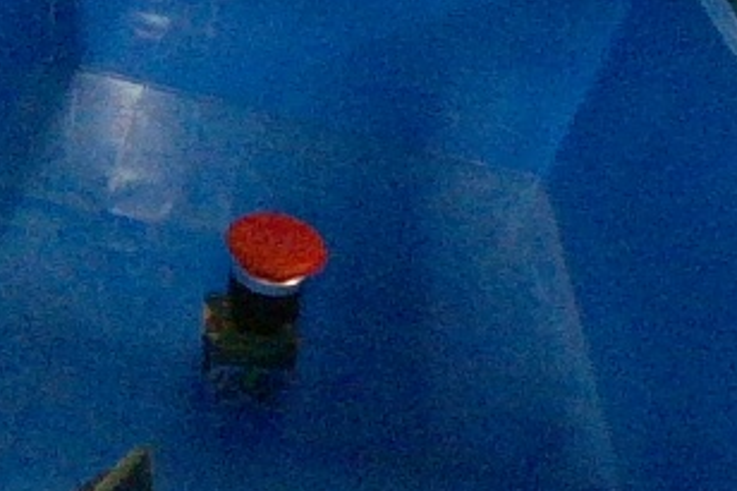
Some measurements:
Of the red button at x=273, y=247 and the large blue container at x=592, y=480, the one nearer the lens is the red button.
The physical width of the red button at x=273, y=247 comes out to 4 centimetres.
